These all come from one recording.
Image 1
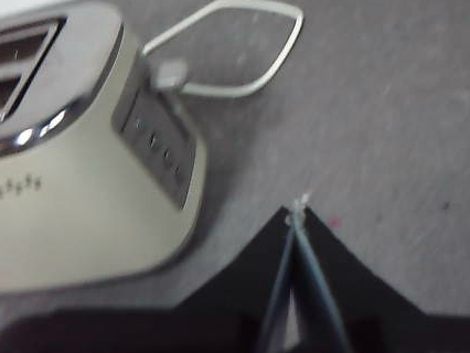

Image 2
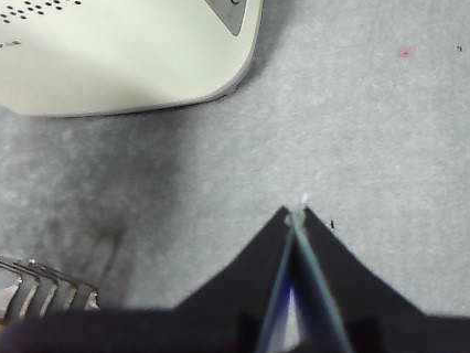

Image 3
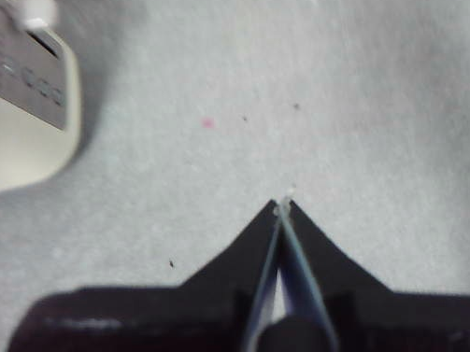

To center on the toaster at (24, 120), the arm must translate left.
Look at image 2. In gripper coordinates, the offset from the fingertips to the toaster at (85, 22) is 12 cm to the left, 2 cm up and 17 cm forward.
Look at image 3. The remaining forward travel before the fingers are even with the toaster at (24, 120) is 17 cm.
